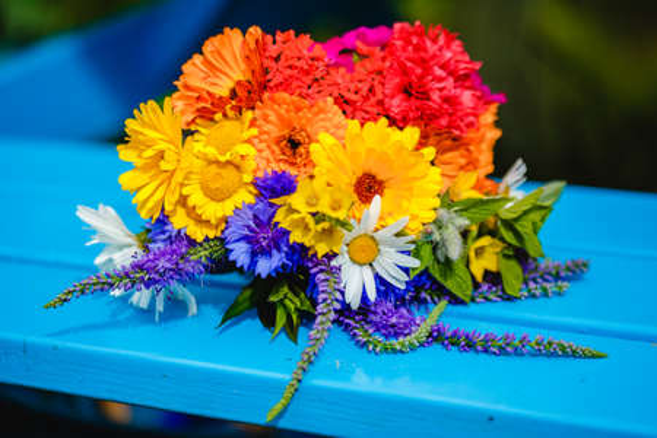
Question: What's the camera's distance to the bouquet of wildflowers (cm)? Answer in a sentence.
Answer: In this image, the depth of the bouquet of wildflowers is roughly 38.3 centimeters.

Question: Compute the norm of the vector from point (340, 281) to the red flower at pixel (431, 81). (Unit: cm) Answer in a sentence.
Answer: The distance of point (340, 281) from the red flower at pixel (431, 81) is about 9.9 centimeters.

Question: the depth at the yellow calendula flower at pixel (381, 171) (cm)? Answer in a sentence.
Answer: The yellow calendula flower at pixel (381, 171) is at a depth of 40.1 centimeters.

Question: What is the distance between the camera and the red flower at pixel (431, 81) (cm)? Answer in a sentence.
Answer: The red flower at pixel (431, 81) is at a depth of 41.3 centimeters.

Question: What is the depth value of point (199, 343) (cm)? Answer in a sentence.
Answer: Along the camera's viewing axis, point (199, 343) is 41.4 centimeters out.

